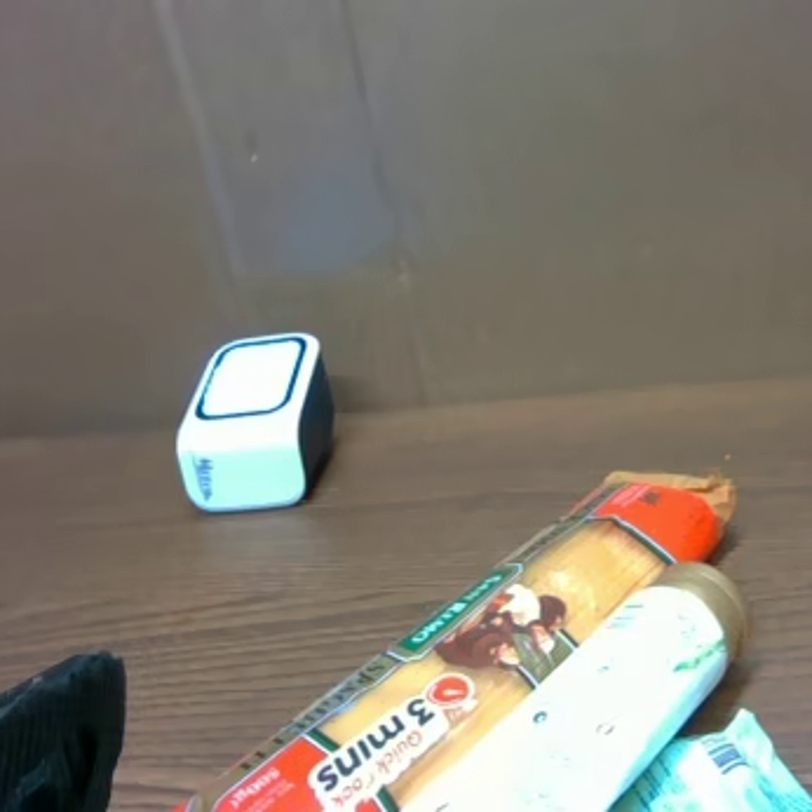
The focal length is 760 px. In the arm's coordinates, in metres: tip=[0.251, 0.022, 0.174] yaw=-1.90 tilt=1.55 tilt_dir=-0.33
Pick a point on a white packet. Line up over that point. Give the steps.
White packet: at (716, 794)
Going straight down, the gripper lands: below the picture
Gap right in the picture ≈ 0.055 m
Gap up in the picture ≈ 0.106 m
Picture right, in the arm's axes = (cos(yaw), sin(yaw)) = (cos(-1.90), sin(-1.90)) = (-0.323, -0.946)
Picture up, in the arm's axes = (-sin(yaw), cos(yaw)) = (0.946, -0.323)
Move = gap right × picture right + gap up × picture up = 0.055 × (-0.323, -0.946) + 0.106 × (0.946, -0.323) = (0.083, -0.086) m
Goal = tip + move = (0.251, 0.022) + (0.083, -0.086) = (0.334, -0.064) m
Distance to move = √(0.083² + (-0.086)²) = 0.120 m
Lined up to begin with (within 0.02 m)? 0.120 ≥ 0.02, so no
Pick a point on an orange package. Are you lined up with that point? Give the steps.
Orange package: at (320, 787)
Going straight down, the gripper lands: below the picture
Gap right in the picture ≈ -0.080 m
Gap up in the picture ≈ 0.111 m
Picture right, in the arm's axes = (cos(yaw), sin(yaw)) = (cos(-1.90), sin(-1.90)) = (-0.323, -0.946)
Picture up, in the arm's axes = (-sin(yaw), cos(yaw)) = (0.946, -0.323)
Move = gap right × picture right + gap up × picture up = -0.080 × (-0.323, -0.946) + 0.111 × (0.946, -0.323) = (0.131, 0.040) m
Goal = tip + move = (0.251, 0.022) + (0.131, 0.040) = (0.382, 0.062) m
Distance to move = √(0.131² + 0.040²) = 0.137 m
Lined up (within 0.02 m)? 0.137 ≥ 0.02, so no
